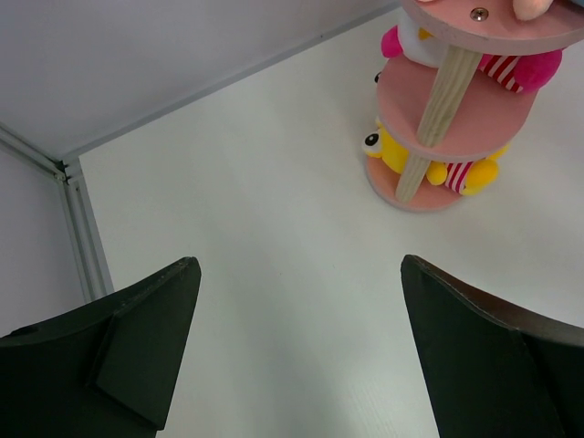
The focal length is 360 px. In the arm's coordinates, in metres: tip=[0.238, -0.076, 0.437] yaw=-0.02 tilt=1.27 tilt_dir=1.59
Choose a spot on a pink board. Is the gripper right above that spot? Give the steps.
Pink board: pixel (491, 114)
Where the gripper would land: (335, 340)
Gap right in the picture: about 0.194 m
Gap up in the picture: about 0.231 m
Picture right, in the arm's axes = (cos(yaw), sin(yaw)) = (cos(-0.02), sin(-0.02)) = (1.000, -0.020)
Picture up, in the arm's axes = (-sin(yaw), cos(yaw)) = (0.020, 1.000)
Move = gap right * picture right + gap up * picture up = 0.194 * (1.000, -0.020) + 0.231 * (0.020, 1.000) = (0.199, 0.227) m
Goal = tip + move = (0.238, -0.076) + (0.199, 0.227) = (0.437, 0.151) m
Distance to move = sqrt(0.199^2 + 0.227^2) = 0.302 m
Lined up (within 0.02 m)? 0.302 >= 0.02, so no
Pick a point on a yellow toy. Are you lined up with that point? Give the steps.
Yellow toy: pixel (467, 178)
Where the gripper would land: (335, 340)
Gap right in the picture: about 0.194 m
Gap up in the picture: about 0.207 m
Picture right, in the arm's axes = (cos(yaw), sin(yaw)) = (cos(-0.02), sin(-0.02)) = (1.000, -0.020)
Picture up, in the arm's axes = (-sin(yaw), cos(yaw)) = (0.020, 1.000)
Move = gap right * picture right + gap up * picture up = 0.194 * (1.000, -0.020) + 0.207 * (0.020, 1.000) = (0.198, 0.203) m
Goal = tip + move = (0.238, -0.076) + (0.198, 0.203) = (0.436, 0.127) m
Distance to move = sqrt(0.198^2 + 0.203^2) = 0.284 m
Lined up (within 0.02 m)? 0.284 >= 0.02, so no
